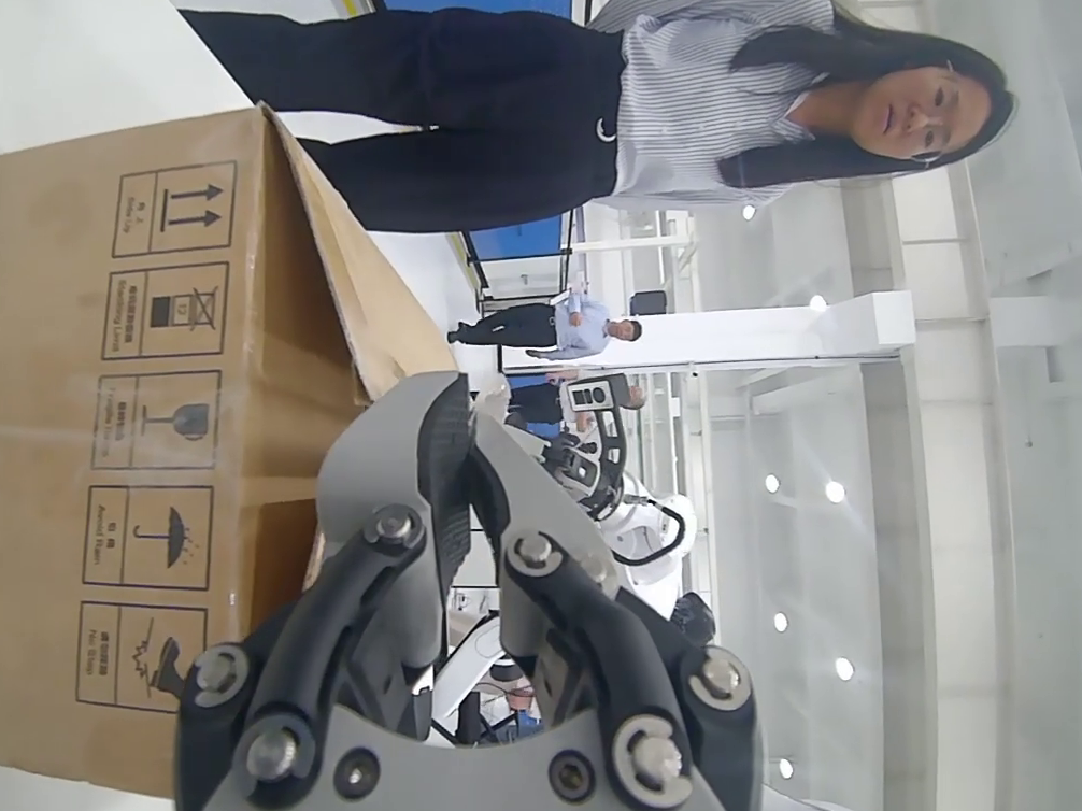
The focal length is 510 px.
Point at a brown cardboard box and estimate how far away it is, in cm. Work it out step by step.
Location: (87, 436)
Endpoints: (98, 786), (224, 113)
Size in pixels = sqrt((224 - 98)**2 + (786 - 113)**2) = 685 px
Actual size ~ 22.9 cm
Distance = focal length * actual size / size in pixels = 510 * 22.9 / 685 = 17.0 cm
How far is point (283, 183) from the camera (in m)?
0.192
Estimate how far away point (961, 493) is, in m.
3.907
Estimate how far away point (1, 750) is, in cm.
15.4
